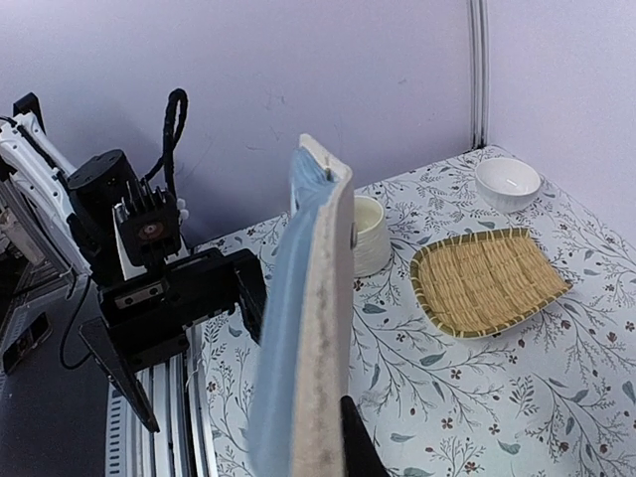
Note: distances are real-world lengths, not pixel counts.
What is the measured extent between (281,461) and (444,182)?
0.648 metres

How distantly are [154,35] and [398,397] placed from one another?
2.115 ft

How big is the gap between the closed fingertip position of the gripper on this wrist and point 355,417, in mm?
18

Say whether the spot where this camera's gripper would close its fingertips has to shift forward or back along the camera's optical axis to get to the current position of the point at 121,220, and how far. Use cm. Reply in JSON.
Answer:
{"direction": "forward", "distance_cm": 6.5}

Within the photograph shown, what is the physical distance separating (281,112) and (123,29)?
333 millimetres

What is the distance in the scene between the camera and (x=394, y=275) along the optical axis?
0.491 metres

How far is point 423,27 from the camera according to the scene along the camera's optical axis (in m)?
0.567

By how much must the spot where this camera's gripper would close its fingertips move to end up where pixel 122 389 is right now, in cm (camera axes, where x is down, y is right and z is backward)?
(3.6, -11.5, -6.6)

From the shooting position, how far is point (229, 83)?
547 millimetres

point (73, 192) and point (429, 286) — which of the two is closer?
point (73, 192)

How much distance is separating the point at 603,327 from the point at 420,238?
320mm

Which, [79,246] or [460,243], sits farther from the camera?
[460,243]

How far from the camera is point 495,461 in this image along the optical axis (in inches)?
10.47

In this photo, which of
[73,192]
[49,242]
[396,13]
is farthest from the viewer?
[49,242]

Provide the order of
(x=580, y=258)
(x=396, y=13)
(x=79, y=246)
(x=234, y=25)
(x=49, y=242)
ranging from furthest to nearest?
(x=49, y=242), (x=396, y=13), (x=234, y=25), (x=580, y=258), (x=79, y=246)

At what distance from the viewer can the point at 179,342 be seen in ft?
0.783

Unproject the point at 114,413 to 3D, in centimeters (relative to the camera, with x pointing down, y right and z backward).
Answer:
(26.0, -30.0, -38.7)

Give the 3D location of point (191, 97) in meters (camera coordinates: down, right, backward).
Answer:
(-0.247, -0.228, -0.540)

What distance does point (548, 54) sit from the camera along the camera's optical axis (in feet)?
1.475

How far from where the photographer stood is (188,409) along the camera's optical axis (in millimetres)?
386

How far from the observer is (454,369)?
361 mm

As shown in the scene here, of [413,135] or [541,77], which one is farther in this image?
[413,135]

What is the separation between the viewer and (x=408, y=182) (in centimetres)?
65.7

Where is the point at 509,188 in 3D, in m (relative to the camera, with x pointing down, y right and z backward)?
(-0.087, 0.342, -0.541)

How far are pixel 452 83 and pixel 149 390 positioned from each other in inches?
32.18

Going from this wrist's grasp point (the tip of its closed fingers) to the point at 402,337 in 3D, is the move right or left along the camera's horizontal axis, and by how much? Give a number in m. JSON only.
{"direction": "right", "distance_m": 0.105}

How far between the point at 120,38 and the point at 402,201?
0.587 m
